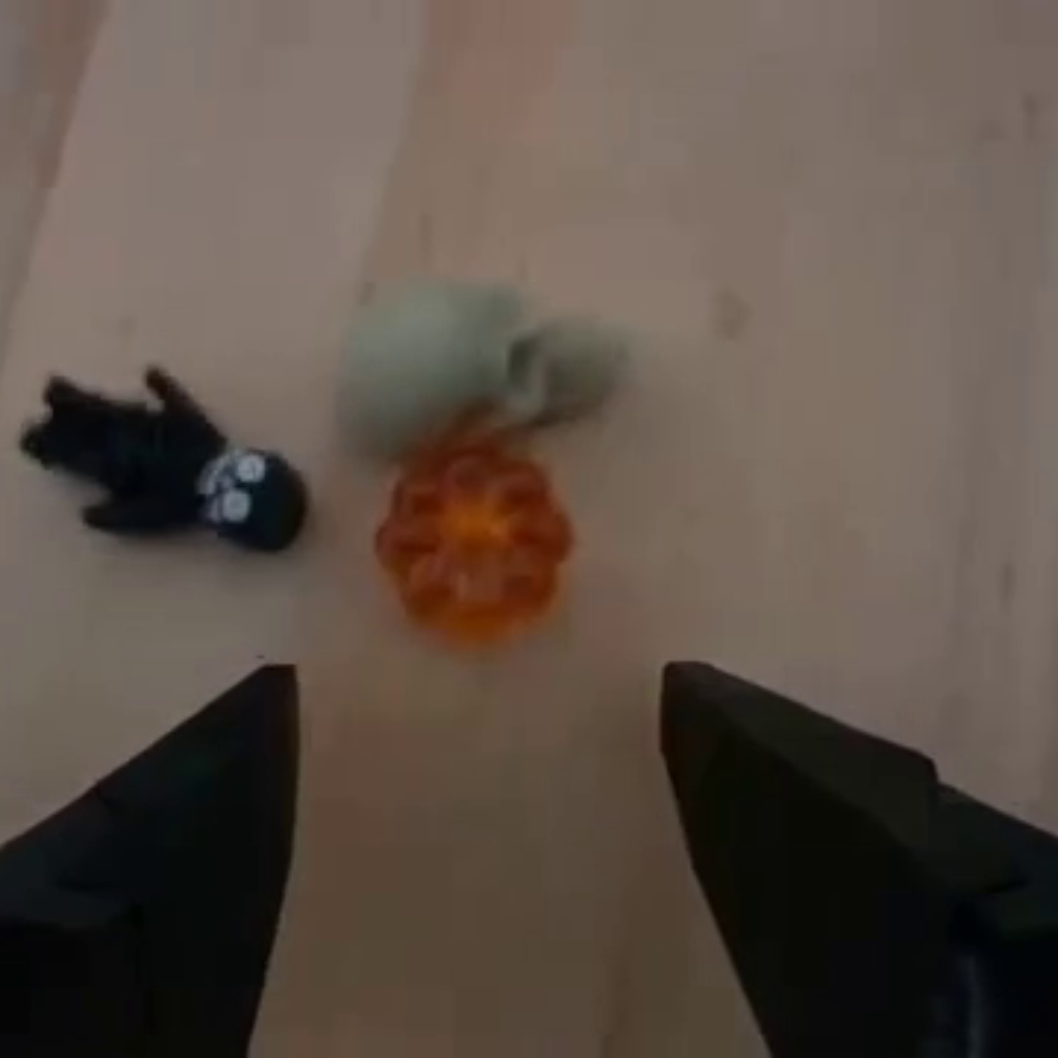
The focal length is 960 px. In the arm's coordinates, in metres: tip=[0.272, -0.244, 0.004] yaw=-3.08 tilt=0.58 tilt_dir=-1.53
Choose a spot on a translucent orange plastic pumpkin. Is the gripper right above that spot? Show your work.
Translucent orange plastic pumpkin: at (474, 542)
Spot straight below the gripper: (489, 712)
Offset right in the picture ≈ -0.003 m
Offset up in the picture ≈ 0.019 m
Picture right, in the arm's axes = (cos(yaw), sin(yaw)) = (cos(-3.08), sin(-3.08)) = (-0.998, -0.062)
Picture up, in the arm's axes = (-sin(yaw), cos(yaw)) = (0.062, -0.998)
Move = offset right · picture right + offset up · picture up = -0.003 · (-0.998, -0.062) + 0.019 · (0.062, -0.998) = (0.004, -0.019) m
Target = tip + move = (0.272, -0.244) + (0.004, -0.019) = (0.276, -0.263) m
Distance to move = √(0.004² + (-0.019)²) = 0.019 m
Lined up (within 0.02 m)? 0.019 < 0.02, so yes
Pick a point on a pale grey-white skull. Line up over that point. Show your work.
Pale grey-white skull: at (465, 360)
Spot straight below the gripper: (489, 712)
Offset right in the picture ≈ -0.004 m
Offset up in the picture ≈ 0.039 m
Picture right, in the arm's axes = (cos(yaw), sin(yaw)) = (cos(-3.08), sin(-3.08)) = (-0.998, -0.062)
Picture up, in the arm's axes = (-sin(yaw), cos(yaw)) = (0.062, -0.998)
Move = offset right · picture right + offset up · picture up = -0.004 · (-0.998, -0.062) + 0.039 · (0.062, -0.998) = (0.006, -0.039) m
Target = tip + move = (0.272, -0.244) + (0.006, -0.039) = (0.278, -0.283) m
Distance to move = √(0.006² + (-0.039)²) = 0.039 m
Lined up already (within 0.02 m)? 0.039 ≥ 0.02, so no
